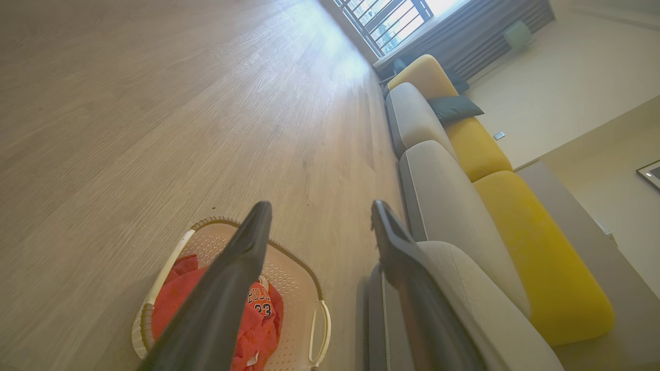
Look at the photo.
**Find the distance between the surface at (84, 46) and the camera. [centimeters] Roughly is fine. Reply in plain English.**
Measured from the camera, the surface at (84, 46) is 58 centimeters away.

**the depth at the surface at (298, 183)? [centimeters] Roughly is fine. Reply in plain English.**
The z-distance from the camera to the surface at (298, 183) is 92 centimeters.

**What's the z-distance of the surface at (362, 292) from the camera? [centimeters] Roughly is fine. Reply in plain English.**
The surface at (362, 292) has a depth from the camera of 87 centimeters.

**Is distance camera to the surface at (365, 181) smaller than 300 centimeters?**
yep

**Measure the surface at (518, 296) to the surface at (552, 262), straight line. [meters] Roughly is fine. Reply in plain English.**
The estimated distance from the surface at (552, 262) to the surface at (518, 296) is 0.53 meters.

